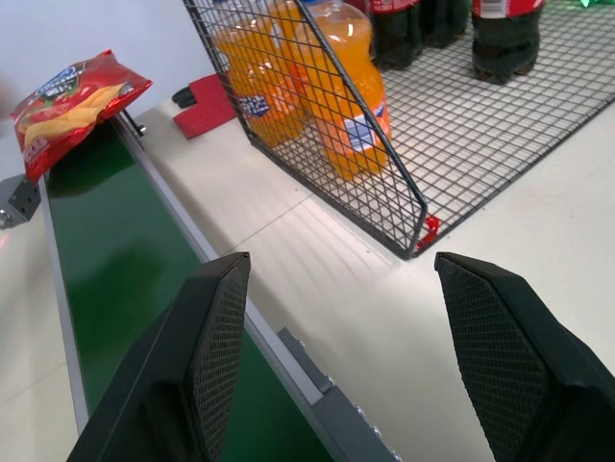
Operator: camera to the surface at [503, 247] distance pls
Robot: 25.2 cm
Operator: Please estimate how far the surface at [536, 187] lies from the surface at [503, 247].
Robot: 6.3 cm
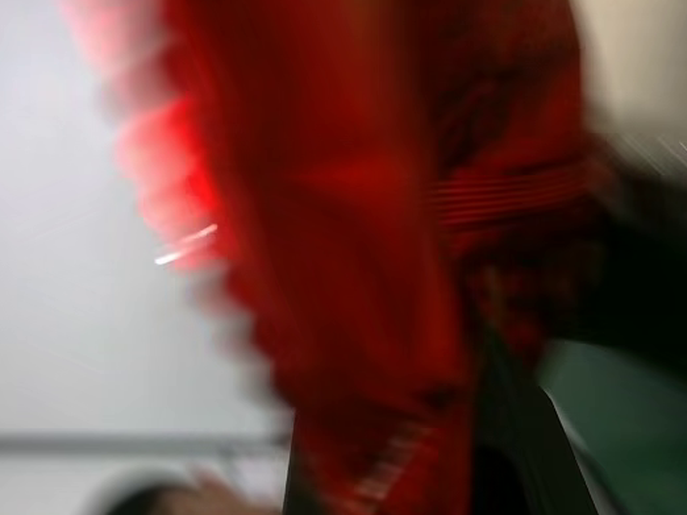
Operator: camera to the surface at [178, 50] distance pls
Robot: 7.1 cm
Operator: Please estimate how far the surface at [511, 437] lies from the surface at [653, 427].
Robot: 11.9 cm
